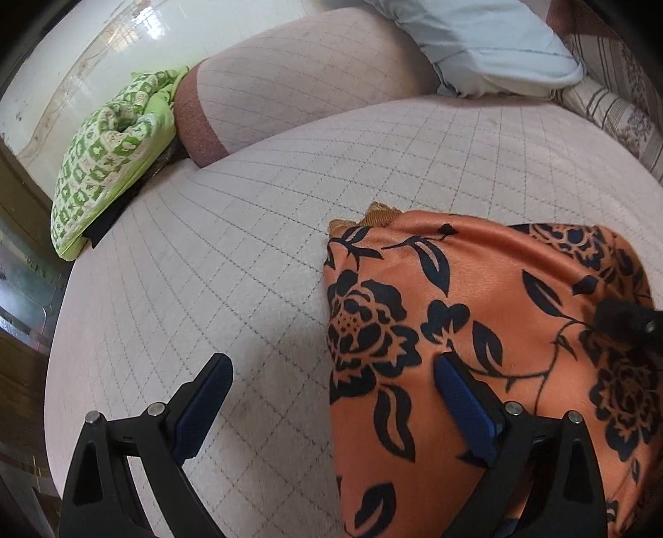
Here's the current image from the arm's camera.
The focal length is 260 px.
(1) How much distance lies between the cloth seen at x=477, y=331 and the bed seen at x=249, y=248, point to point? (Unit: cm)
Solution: 21.8 centimeters
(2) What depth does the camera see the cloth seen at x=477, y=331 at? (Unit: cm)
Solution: Depth: 10.3 centimeters.
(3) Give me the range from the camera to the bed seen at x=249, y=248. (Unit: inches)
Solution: Depth: 9.8 inches.
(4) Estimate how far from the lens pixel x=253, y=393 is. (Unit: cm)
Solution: 17.1 centimeters from the camera.
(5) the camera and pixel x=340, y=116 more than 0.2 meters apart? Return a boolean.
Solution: true
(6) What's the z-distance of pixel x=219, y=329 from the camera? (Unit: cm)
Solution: Close to 20.9 centimeters.
